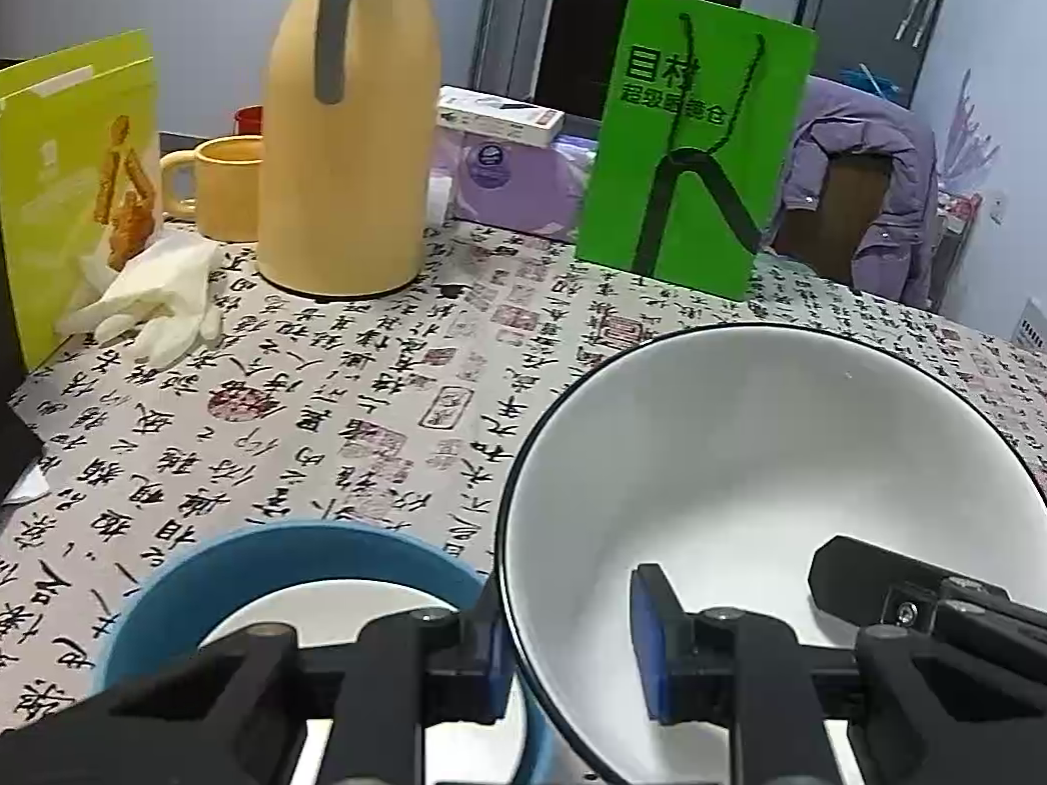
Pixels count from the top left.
Does the width of the green paper bag seen at (705, 89) exceed 3 in? Yes.
How far away does the yellow mug seen at (221, 207) sit from the point where this was shot? Round it. The yellow mug seen at (221, 207) sits about 24 in away.
Say which is nearer to the lens: the white bowl seen at (711, 455) or the blue bowl seen at (182, 604). The nearer one is the white bowl.
How far are the green paper bag seen at (705, 89) and the blue bowl seen at (182, 604) from each other? Round it. Around 23 in, point to point.
